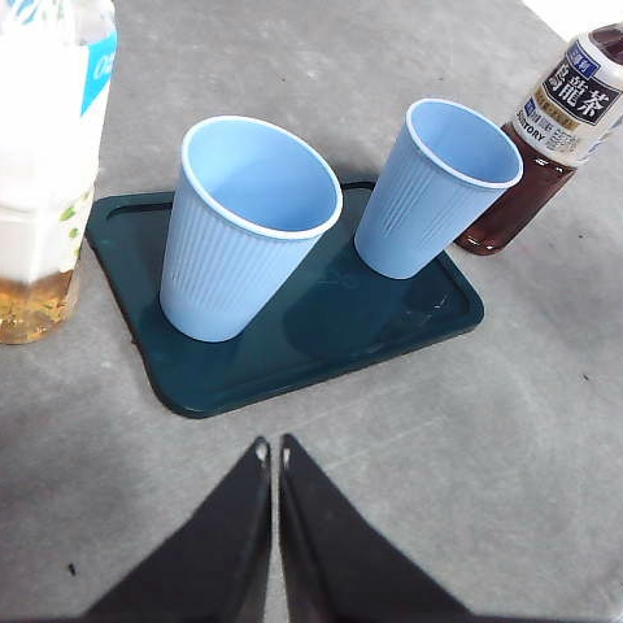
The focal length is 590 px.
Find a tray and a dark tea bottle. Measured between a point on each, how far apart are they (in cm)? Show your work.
Tray: pixel (339, 318), depth ≈ 40.0 cm
Dark tea bottle: pixel (579, 103), depth ≈ 38.7 cm
Offset in the image plane ≈ 21.0 cm
Depth offset = 40.0 - 38.7 = 1.3 cm
Straight-line distance = √(offset in the image plane² + depth offset²) = √(21.0² + 1.3²) = 21.0 cm
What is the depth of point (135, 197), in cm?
39.1
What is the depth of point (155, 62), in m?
0.502
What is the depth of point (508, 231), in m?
0.487
